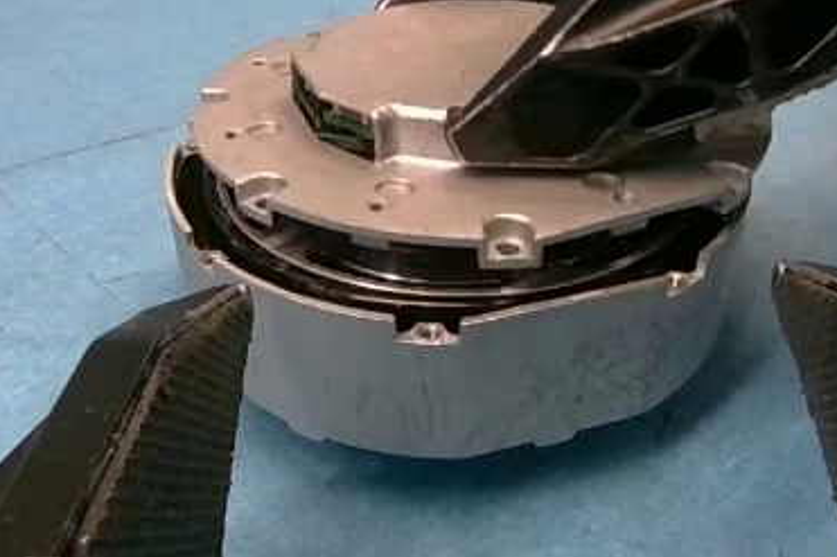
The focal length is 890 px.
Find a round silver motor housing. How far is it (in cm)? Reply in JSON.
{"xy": [452, 312], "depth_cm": 10.9}
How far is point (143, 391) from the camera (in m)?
0.075
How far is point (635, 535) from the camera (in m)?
0.118
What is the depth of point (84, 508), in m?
0.063
